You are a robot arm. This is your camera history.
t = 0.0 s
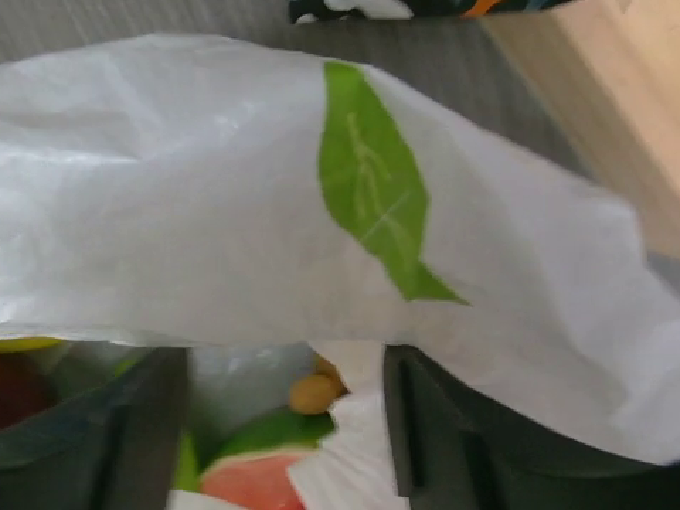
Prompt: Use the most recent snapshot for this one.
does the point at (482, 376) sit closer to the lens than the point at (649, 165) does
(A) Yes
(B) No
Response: (A) Yes

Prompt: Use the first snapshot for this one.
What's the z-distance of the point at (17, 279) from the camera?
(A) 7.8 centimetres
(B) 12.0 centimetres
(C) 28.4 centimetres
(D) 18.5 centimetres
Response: (B) 12.0 centimetres

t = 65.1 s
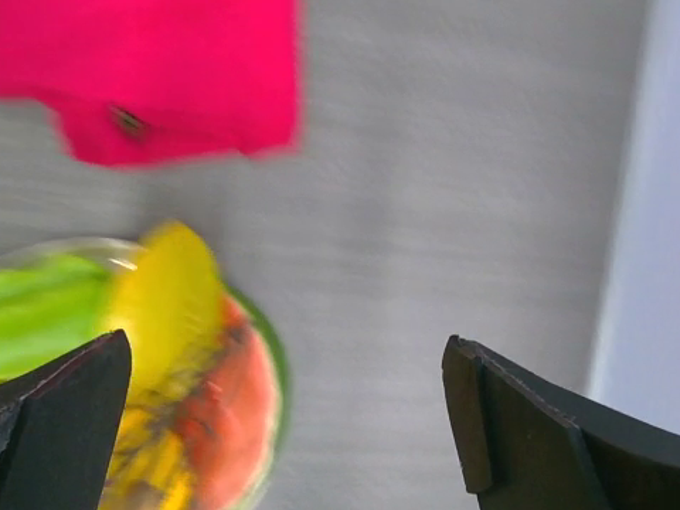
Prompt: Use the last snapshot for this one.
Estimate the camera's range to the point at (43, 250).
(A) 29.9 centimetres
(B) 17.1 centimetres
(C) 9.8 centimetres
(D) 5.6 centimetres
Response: (A) 29.9 centimetres

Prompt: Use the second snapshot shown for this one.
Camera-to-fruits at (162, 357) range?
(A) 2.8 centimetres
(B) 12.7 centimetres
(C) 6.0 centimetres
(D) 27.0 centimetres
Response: (D) 27.0 centimetres

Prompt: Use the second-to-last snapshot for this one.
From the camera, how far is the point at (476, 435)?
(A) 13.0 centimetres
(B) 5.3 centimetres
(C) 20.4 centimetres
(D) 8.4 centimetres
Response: (D) 8.4 centimetres

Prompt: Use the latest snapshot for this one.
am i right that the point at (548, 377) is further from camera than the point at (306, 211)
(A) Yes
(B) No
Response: (A) Yes

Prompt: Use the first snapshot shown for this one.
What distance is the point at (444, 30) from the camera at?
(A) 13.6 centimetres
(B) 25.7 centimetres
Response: (B) 25.7 centimetres

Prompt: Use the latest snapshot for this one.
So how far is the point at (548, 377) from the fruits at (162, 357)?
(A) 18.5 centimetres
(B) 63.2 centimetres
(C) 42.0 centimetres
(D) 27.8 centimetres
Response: (D) 27.8 centimetres

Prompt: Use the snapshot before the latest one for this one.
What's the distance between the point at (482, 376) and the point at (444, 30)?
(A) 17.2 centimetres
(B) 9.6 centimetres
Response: (A) 17.2 centimetres

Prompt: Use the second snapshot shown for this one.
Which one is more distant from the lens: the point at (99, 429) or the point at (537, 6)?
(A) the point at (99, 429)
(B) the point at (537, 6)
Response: (B) the point at (537, 6)

